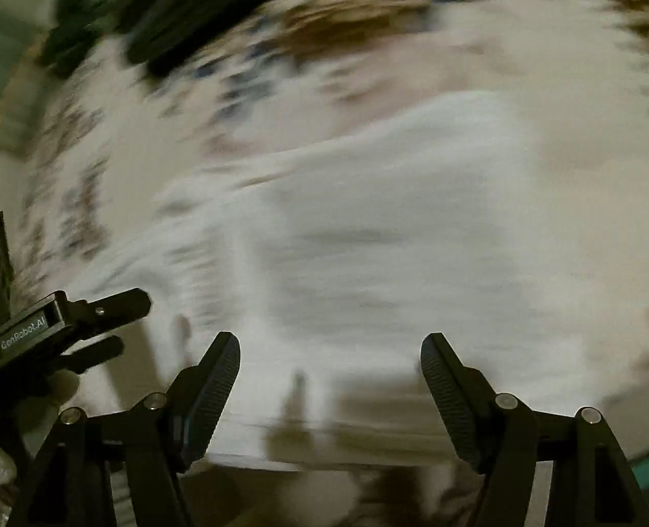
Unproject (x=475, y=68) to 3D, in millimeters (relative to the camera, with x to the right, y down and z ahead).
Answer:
(108, -140, 176)

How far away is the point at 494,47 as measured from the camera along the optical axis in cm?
16.8

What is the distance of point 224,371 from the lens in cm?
9.6

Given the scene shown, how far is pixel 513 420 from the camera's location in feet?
0.201

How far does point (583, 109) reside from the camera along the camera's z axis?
0.444 feet

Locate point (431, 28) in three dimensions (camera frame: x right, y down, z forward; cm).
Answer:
(8.4, -18.6, 18.8)

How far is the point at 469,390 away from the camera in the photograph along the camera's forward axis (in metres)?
0.077

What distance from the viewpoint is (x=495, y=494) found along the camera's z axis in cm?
4.2

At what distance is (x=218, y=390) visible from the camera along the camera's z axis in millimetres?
89

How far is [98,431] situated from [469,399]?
0.331 ft

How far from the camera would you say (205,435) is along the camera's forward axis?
2.94 inches

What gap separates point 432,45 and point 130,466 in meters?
0.283

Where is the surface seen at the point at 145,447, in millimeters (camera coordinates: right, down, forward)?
(-41, 42, 55)

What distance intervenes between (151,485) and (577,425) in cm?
10.6

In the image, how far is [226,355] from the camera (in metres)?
0.098
